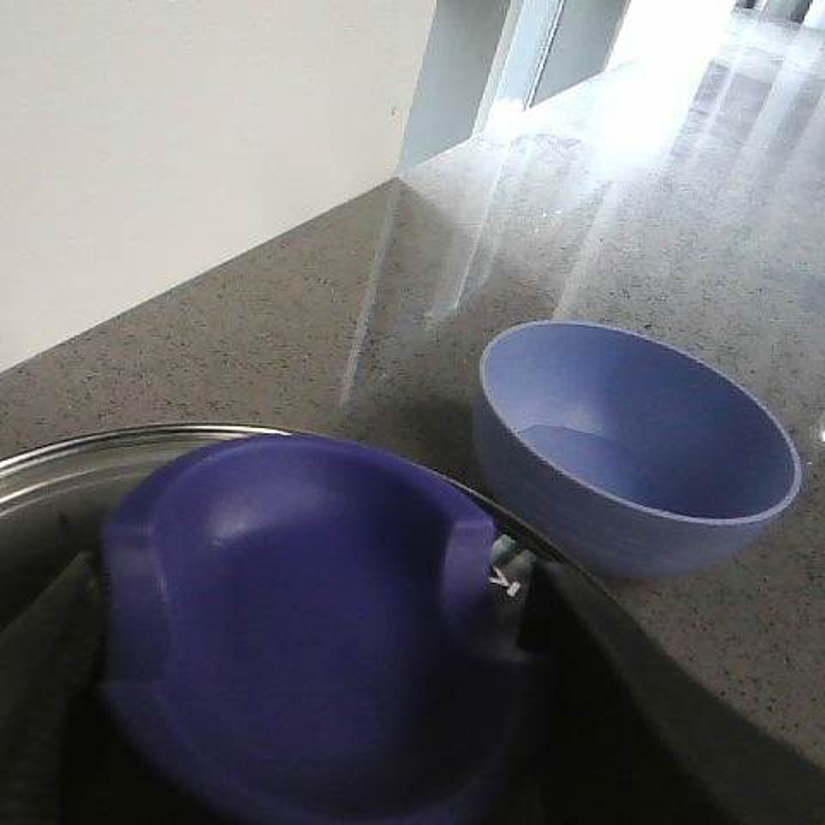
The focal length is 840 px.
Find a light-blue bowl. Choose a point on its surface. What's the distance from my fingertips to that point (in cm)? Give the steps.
Where the fingertips would meet: at (328, 619), depth ≈ 11.6 cm
Light-blue bowl: at (629, 451), depth ≈ 46.2 cm
Ahead = object depth − fingertip depth = 46.2 − 11.6 = 34.6 cm
Right of the fingertips ≈ 16.2 cm
Down from the fingertips ≈ 0.6 cm
Distance = √(ahead² + right² + down²) = √(34.6² + 16.2² + 0.6²) = 38.2 cm
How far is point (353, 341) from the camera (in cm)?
51.9
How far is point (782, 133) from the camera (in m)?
1.137
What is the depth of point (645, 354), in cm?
45.3
